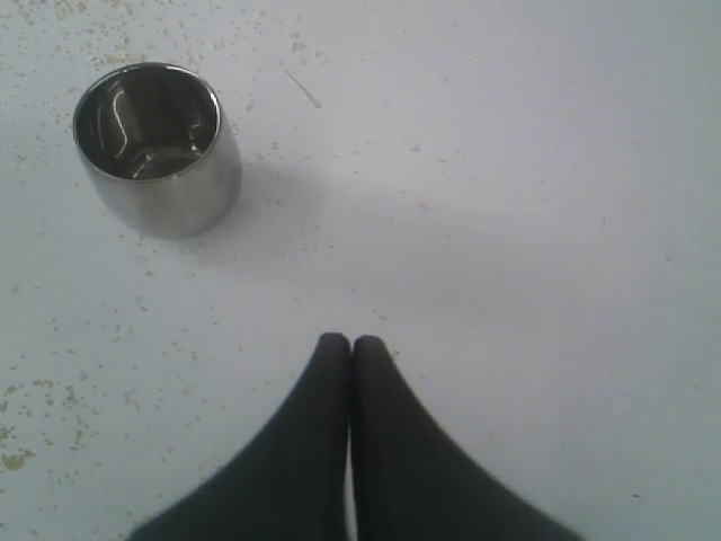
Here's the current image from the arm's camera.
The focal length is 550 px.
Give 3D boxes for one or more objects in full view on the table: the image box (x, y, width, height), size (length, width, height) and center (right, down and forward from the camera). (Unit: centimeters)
silver metal cup: [73, 63, 169, 176], [7.3, 7.0, 8.0], [-10.5, -5.7, 30.6] cm

